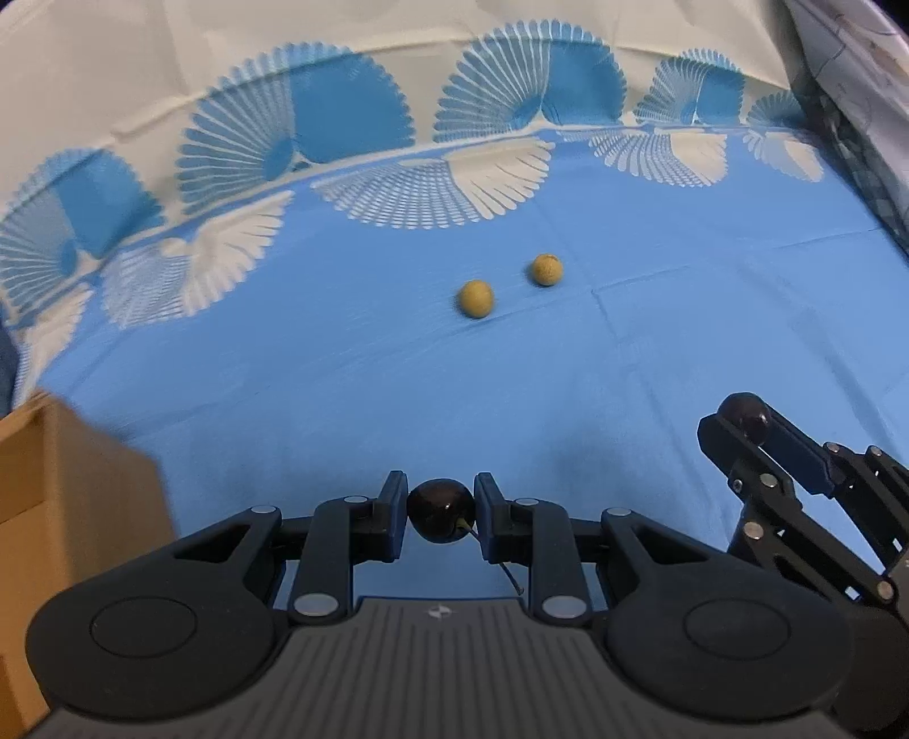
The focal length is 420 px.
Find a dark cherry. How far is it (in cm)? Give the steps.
Pixel: (437, 503)
Opposite edges: (441, 478), (441, 543)
Apparent size = 543 − 478 = 65 px
Real size ≈ 2.1 cm
Depth = focal length × real size / apparent size = 420 × 2.1 / 65 = 13.6 cm
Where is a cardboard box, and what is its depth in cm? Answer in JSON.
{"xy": [92, 478], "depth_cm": 19.2}
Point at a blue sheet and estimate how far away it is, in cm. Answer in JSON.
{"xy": [339, 368], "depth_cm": 31.7}
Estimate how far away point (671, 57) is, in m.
0.401
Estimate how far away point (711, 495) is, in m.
0.250
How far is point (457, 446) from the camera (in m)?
0.284
